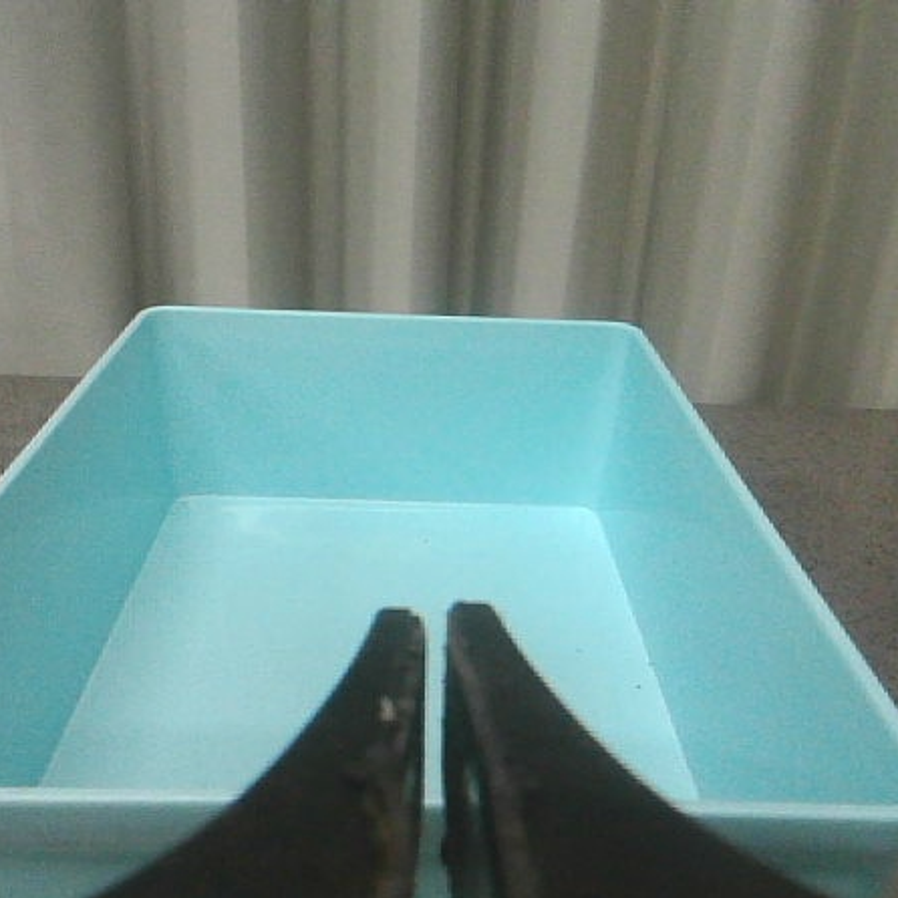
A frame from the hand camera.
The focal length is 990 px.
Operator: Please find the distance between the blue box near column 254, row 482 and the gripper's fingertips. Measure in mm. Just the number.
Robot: 382
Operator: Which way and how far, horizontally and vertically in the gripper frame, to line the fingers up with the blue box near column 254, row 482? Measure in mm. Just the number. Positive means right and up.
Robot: (-82, -117)
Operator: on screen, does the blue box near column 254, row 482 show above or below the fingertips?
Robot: above
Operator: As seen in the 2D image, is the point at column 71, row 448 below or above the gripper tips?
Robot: above
